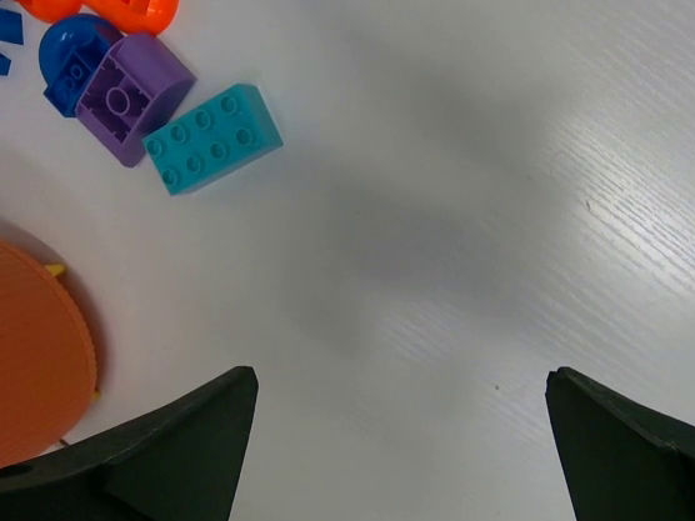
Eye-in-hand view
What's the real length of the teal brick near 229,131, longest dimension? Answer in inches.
2.6 inches.
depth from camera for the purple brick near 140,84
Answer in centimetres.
23.8 centimetres.
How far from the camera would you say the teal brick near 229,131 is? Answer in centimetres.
23.9 centimetres.
